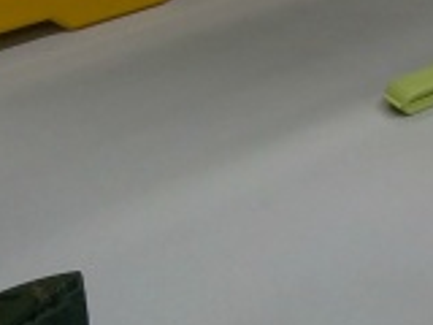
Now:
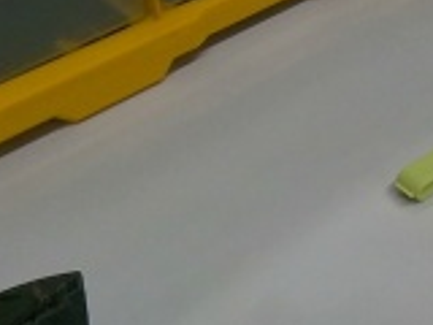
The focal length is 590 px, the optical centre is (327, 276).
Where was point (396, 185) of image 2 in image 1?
[385, 97]
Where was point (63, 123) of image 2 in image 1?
[59, 28]
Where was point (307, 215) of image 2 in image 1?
[291, 119]
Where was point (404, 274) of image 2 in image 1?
[384, 175]
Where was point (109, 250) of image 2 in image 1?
[85, 134]
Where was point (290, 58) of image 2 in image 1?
out of view
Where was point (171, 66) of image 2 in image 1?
out of view
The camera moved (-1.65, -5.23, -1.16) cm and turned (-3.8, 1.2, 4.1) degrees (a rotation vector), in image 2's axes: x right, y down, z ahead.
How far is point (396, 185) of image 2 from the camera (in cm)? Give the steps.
Same point in image 1: (385, 97)
Lens distortion: small
With the camera's turn undone = (385, 97) rotated by (3.8, -1.2, -4.1) degrees = (359, 50)
Parallax in y = 50 − 185 = -135 px
Pixels from centre = 50 − 276 = -226 px
Depth = (focal length × move down − pixels from centre × move ahead) / parallax = (590 × (-5.23) − (-226) × (-1.16)) / (-135) = (-3085.7 − 262.16) / (-135) = -3347.86 / (-135) = 24.8 cm
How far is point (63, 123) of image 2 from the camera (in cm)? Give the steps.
Same point in image 1: (59, 28)
Lens distortion: small
With the camera's turn undone = (59, 28) rotated by (3.8, -1.2, -4.1) degrees = (16, -1)
Parallax in y = -1 − 123 = -124 px
Pixels from centre = -1 − 276 = -277 px
Depth = (focal length × move down − pixels from centre × move ahead) / parallax = (590 × (-5.23) − (-277) × (-1.16)) / (-124) = (-3085.7 − 321.32) / (-124) = -3407.02 / (-124) = 27.5 cm
